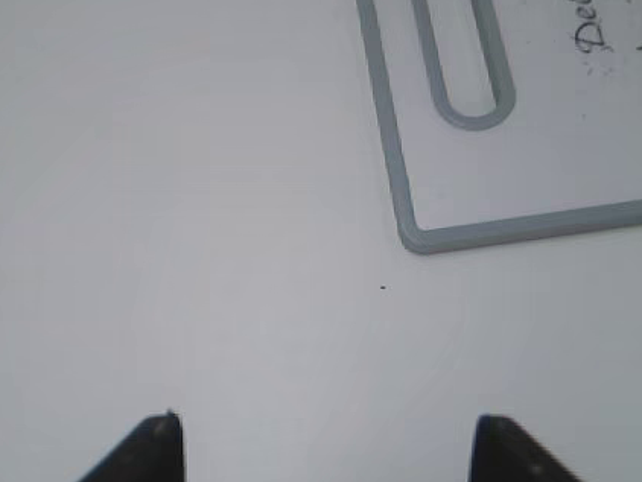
Q1. how far is the cutting board seen at x=551, y=222 off the gripper centerline, left or right (metres)?
A1. right: 0.107 metres

Q2. Does the TCP fall short of the cutting board seen at x=551, y=222 after 0.5 metres along its heading?
A2. no

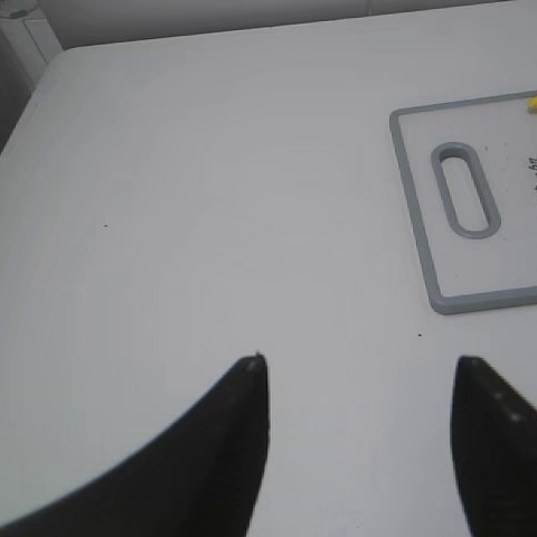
Q3. how far is the cutting board seen at x=436, y=270 off the gripper centerline, left or right (metres)?
A3. right: 0.061 metres

Q4. Does the TCP fall short of the cutting board seen at x=436, y=270 after 0.6 metres along its heading?
A4. no

